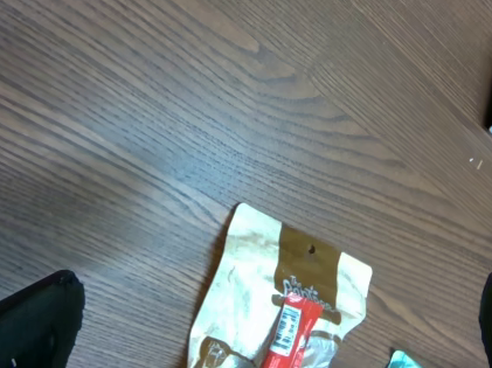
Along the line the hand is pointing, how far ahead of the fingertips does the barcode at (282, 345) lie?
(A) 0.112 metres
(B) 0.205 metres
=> (A)
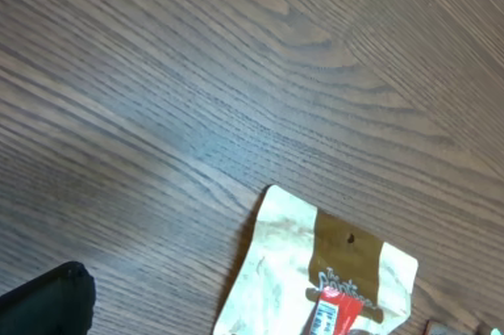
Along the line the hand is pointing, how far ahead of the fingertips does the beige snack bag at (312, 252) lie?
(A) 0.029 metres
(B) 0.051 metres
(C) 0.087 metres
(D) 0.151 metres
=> (D)
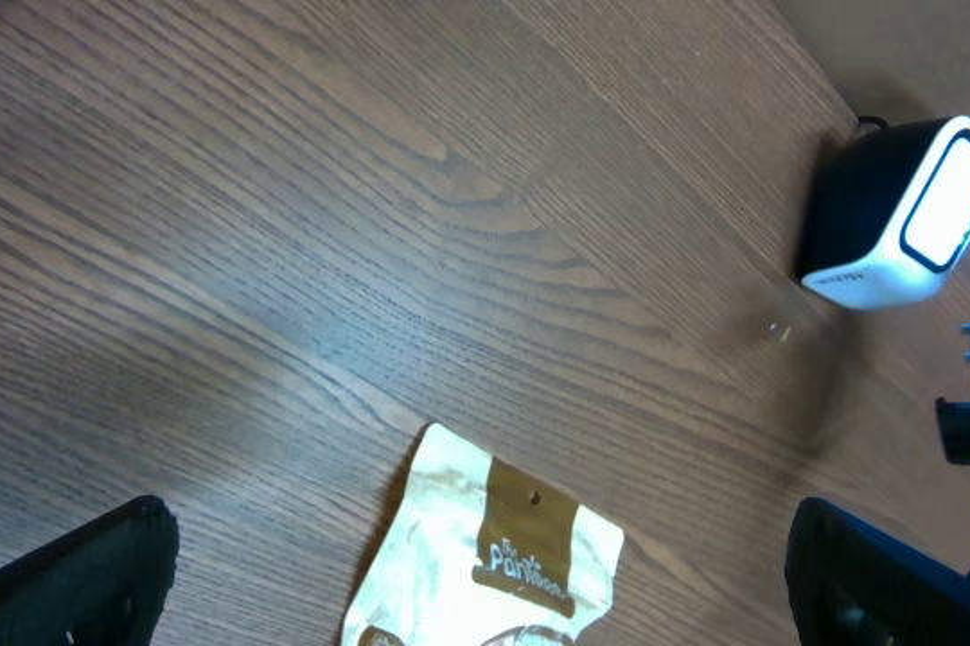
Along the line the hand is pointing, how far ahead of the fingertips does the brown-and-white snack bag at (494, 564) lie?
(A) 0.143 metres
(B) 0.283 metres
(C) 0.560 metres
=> (A)
